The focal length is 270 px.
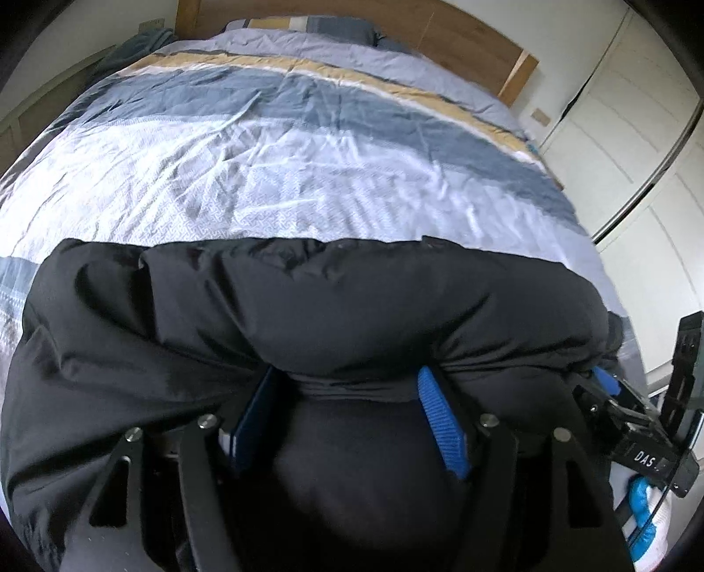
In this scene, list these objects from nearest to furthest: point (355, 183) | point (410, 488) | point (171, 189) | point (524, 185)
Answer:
1. point (410, 488)
2. point (171, 189)
3. point (355, 183)
4. point (524, 185)

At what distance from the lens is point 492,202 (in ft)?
1.453

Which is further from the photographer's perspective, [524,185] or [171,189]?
[524,185]

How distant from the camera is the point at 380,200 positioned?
334 mm

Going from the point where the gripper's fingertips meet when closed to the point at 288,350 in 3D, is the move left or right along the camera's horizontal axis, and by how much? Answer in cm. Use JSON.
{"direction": "left", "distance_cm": 2.3}

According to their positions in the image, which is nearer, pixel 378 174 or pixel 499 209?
pixel 378 174

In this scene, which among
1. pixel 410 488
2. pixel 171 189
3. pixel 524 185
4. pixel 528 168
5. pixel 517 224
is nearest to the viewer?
pixel 410 488

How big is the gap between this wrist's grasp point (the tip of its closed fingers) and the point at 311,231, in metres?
0.182

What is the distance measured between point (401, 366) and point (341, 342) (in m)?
0.032

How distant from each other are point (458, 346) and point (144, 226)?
29.1 cm

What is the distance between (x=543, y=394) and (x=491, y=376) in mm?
32

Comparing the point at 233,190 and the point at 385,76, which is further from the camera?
the point at 385,76

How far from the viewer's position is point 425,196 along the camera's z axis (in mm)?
369

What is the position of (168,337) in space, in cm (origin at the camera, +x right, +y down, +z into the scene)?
(-8.6, 1.9, 10.8)

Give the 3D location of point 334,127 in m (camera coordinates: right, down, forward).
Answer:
(-0.025, -0.292, 0.405)

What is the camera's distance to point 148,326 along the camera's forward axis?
0.359 feet

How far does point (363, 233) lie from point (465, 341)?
210mm

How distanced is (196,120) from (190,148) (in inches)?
3.91

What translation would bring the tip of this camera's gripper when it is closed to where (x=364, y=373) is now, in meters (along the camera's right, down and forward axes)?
(0.007, -0.003, -0.019)

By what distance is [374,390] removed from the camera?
4.74 inches

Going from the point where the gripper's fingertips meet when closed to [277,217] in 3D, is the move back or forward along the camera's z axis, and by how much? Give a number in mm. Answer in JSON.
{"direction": "forward", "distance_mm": 141}

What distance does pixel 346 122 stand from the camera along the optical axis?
0.428 meters

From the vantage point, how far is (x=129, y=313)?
105 mm

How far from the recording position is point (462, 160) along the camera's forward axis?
507 mm

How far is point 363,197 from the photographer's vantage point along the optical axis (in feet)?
1.072

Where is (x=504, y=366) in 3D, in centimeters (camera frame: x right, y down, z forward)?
(7.9, 3.5, 11.9)

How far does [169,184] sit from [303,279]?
270mm
